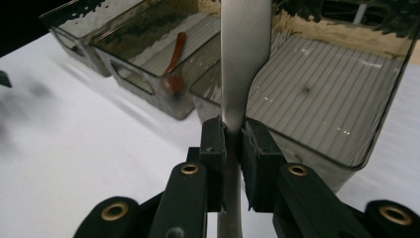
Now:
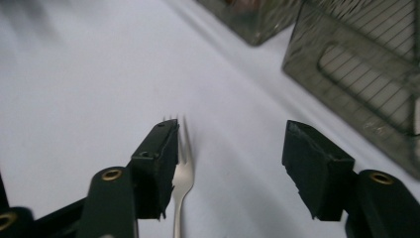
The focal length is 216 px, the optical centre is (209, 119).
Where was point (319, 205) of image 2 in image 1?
on the gripper
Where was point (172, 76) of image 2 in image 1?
[118, 163]
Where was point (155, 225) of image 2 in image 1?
out of view
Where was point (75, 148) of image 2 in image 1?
out of view
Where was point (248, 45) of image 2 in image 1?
[176, 120]
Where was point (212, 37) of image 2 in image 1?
[148, 120]
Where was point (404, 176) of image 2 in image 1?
hidden
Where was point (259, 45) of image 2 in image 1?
[184, 118]
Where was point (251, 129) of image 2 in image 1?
hidden
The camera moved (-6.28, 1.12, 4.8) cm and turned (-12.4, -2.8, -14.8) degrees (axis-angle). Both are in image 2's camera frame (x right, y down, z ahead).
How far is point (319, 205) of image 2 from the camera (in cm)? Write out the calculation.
Same point in image 1: it moves with the camera, so can't triangulate
Depth ≈ 7.2 cm
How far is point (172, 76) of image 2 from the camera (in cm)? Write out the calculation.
Same point in image 1: (118, 163)
Lens distortion: small
Without the rotation = (118, 163) rotated by (12.4, 2.8, 14.8) degrees = (129, 93)
Shift in x = 129 − 172 = -43 px
Pixels from centre = 129 − 209 = -80 px
Depth = (focal length × move right − pixels from centre × move ahead) / shift = (216 × (-6.28) − (-80) × 4.8) / (-43) = (-1356.48 − (-384)) / (-43) = -972.48 / (-43) = 22.6 cm
